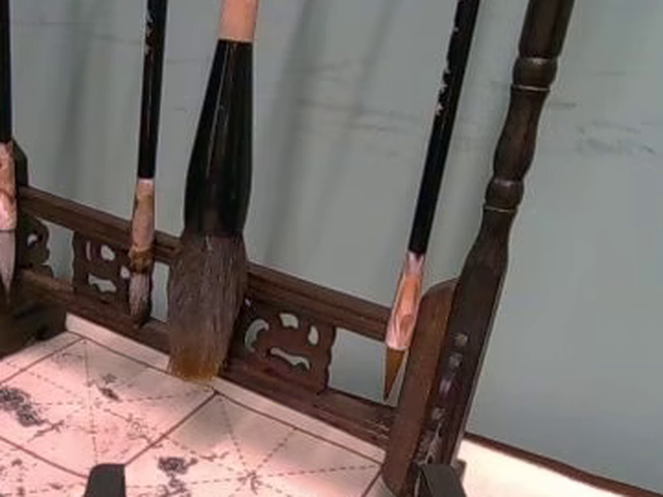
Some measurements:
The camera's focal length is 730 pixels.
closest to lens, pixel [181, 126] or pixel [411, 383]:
pixel [411, 383]
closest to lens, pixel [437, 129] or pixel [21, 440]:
pixel [437, 129]
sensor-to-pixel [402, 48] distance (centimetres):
37.9
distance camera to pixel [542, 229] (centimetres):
37.3
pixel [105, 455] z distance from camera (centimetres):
33.6
